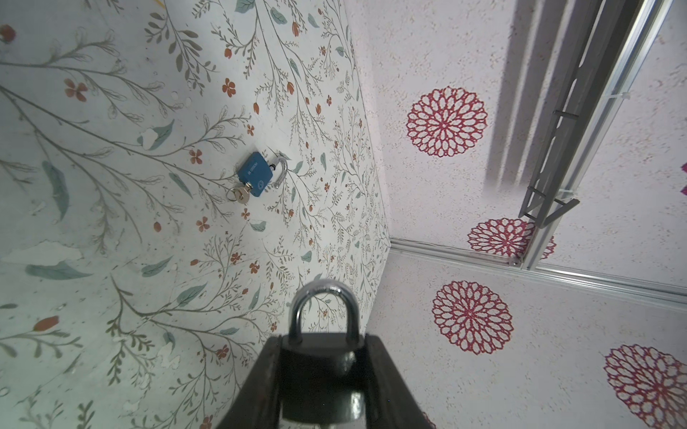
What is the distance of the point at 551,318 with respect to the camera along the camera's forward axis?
0.65 metres

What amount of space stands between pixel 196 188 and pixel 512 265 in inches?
35.44

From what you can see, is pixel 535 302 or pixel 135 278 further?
pixel 535 302

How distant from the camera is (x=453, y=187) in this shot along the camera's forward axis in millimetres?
677

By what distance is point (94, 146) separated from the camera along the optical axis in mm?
168

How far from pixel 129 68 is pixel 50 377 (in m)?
0.21

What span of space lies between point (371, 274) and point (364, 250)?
120mm

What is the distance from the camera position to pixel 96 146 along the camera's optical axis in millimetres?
169

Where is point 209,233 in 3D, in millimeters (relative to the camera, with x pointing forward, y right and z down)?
(251, -119, 21)

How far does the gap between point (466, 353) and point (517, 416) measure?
0.14 meters

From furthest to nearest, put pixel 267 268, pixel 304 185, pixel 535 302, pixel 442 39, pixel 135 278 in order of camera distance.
1. pixel 535 302
2. pixel 442 39
3. pixel 304 185
4. pixel 267 268
5. pixel 135 278

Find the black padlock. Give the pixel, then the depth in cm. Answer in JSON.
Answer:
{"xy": [320, 371], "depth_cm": 7.9}

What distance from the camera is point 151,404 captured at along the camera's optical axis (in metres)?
0.22

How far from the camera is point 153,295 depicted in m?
0.21

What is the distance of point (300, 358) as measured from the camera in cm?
8.1

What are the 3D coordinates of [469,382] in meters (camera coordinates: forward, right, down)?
(0.628, 0.387, 0.419)

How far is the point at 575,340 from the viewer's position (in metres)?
0.61

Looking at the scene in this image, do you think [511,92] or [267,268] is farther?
[511,92]
